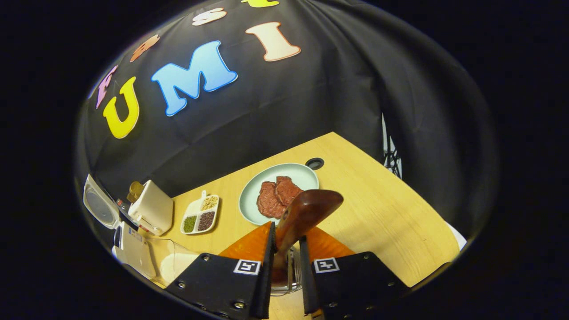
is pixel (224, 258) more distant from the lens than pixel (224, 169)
no
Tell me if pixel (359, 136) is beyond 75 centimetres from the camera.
no
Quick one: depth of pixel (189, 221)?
33.6 centimetres
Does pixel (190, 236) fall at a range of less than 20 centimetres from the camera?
no
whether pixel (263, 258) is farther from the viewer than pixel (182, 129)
no
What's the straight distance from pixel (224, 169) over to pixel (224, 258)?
58.7 centimetres
